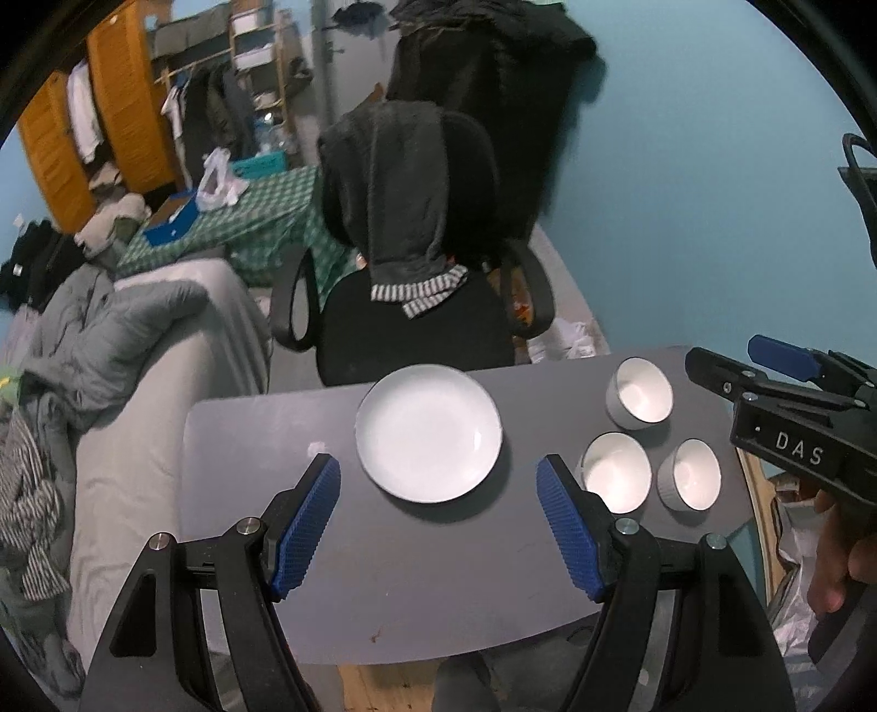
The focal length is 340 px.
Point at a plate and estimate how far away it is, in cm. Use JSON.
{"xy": [427, 424], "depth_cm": 42.5}
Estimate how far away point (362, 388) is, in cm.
46.5
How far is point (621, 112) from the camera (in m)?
0.554
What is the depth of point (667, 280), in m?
0.603
